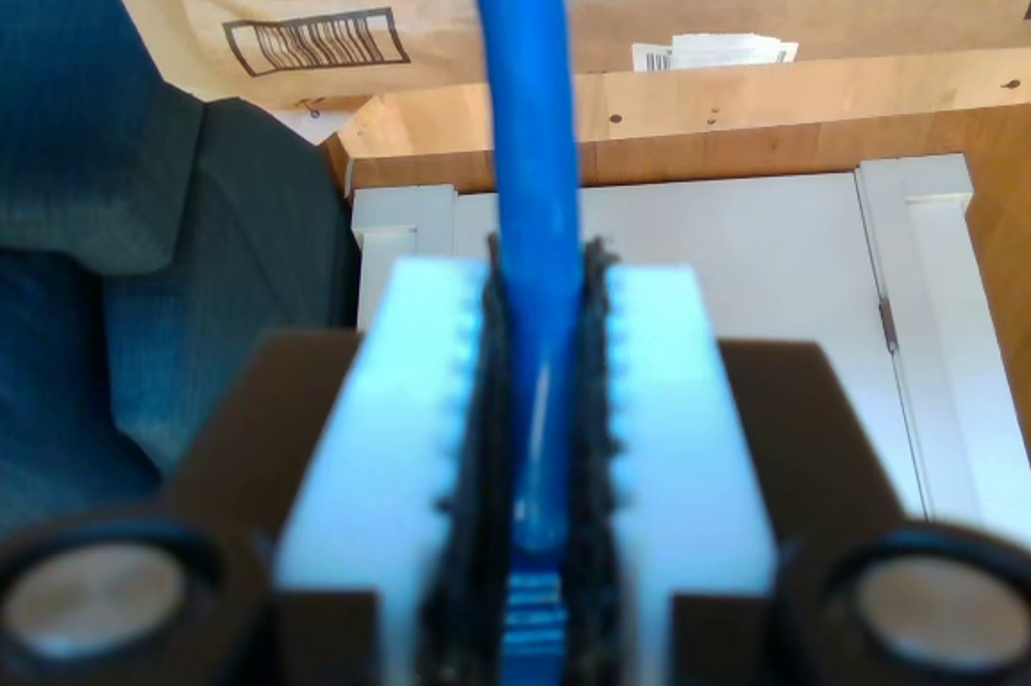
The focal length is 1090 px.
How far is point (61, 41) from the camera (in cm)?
109.1
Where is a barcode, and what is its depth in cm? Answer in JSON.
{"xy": [361, 38], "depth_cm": 47.4}
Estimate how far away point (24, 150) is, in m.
1.025
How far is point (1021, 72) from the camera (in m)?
0.675
